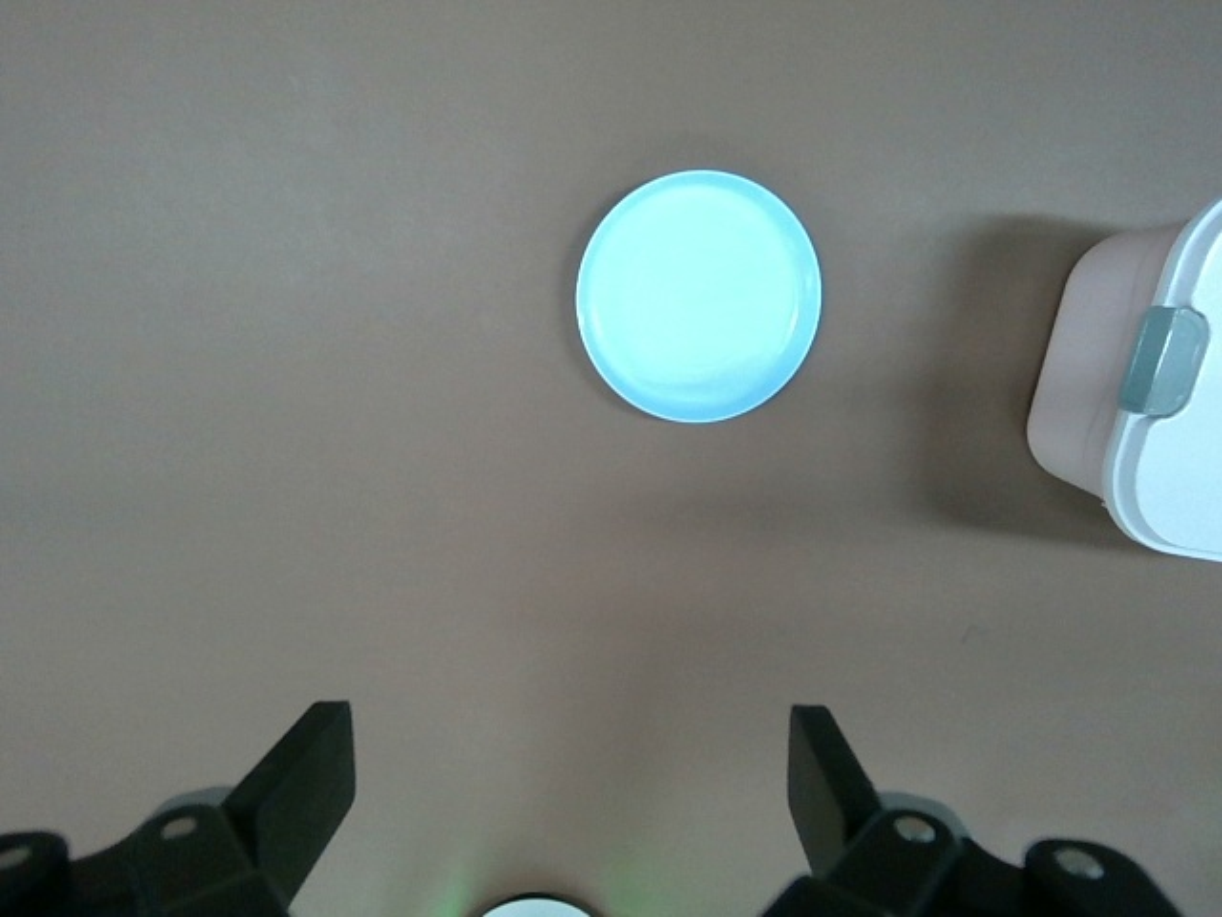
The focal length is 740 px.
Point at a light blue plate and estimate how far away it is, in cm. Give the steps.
Pixel: (697, 277)
Opposite edges: (698, 170), (698, 421)
Span in pixels = 421 − 170 = 251 px
True span ≈ 18.5 cm
Depth = focal length × true span / span in pixels = 740 × 18.5 / 251 = 54.5 cm
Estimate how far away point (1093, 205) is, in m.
0.58
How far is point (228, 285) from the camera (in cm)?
55.0
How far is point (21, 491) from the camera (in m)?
0.57
